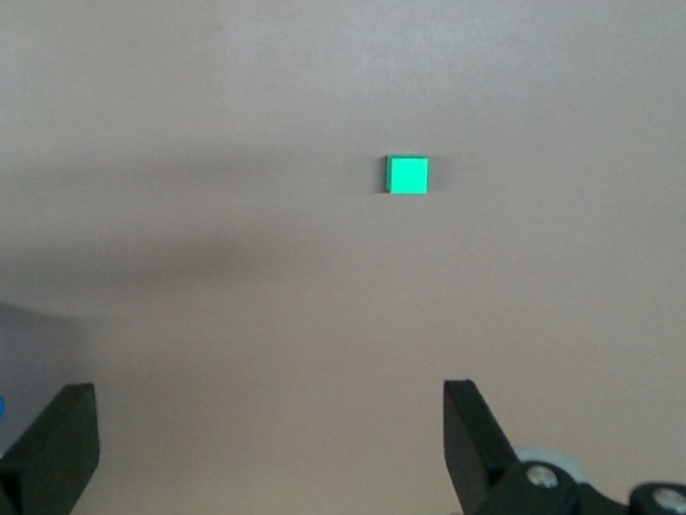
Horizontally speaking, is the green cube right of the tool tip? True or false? True.
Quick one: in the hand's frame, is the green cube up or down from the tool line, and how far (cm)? 1.7 centimetres up.
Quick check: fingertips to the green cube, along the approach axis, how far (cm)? 41.9 centimetres.
